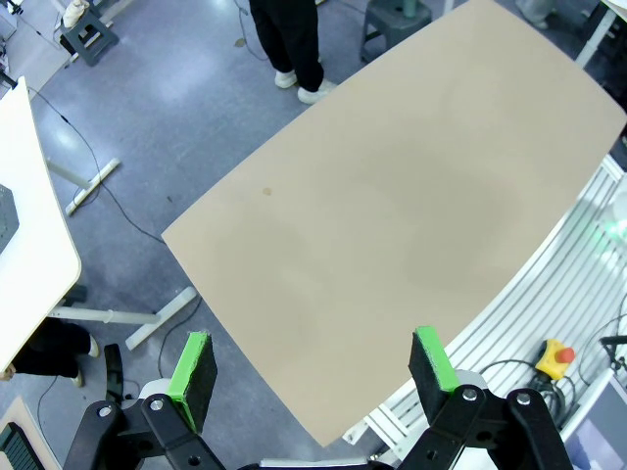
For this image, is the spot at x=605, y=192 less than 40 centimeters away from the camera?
no
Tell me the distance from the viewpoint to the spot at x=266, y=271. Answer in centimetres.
73.7 centimeters
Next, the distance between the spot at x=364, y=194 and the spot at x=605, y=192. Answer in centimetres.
75.9 centimeters
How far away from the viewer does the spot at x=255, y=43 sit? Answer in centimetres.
200.8 centimeters
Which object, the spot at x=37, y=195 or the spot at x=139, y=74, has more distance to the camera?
the spot at x=139, y=74
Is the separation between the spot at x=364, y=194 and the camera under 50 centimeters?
no
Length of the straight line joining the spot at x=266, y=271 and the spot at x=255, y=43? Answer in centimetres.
185.5 centimeters
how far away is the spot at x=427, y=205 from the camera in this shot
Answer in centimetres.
72.1 centimeters
